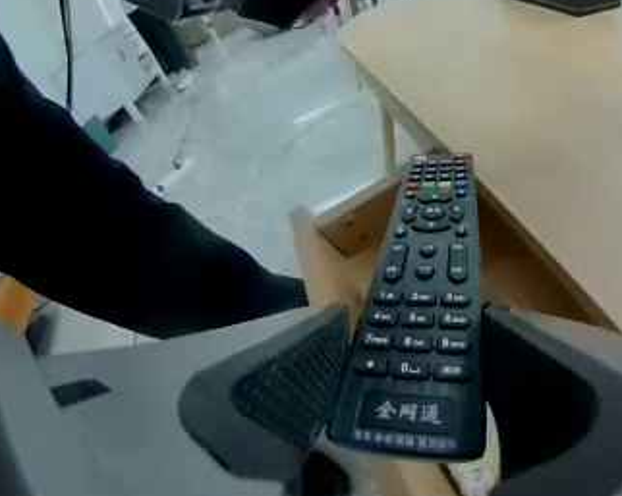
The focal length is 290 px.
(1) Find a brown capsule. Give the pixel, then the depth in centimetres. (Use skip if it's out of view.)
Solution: skip
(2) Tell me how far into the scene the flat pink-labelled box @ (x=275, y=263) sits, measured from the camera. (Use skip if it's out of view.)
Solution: skip
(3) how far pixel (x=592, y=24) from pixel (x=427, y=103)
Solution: 30.2 cm
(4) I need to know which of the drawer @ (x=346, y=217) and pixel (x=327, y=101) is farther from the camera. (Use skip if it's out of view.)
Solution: pixel (x=327, y=101)
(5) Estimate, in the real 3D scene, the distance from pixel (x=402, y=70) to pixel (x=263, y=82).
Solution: 169.1 cm
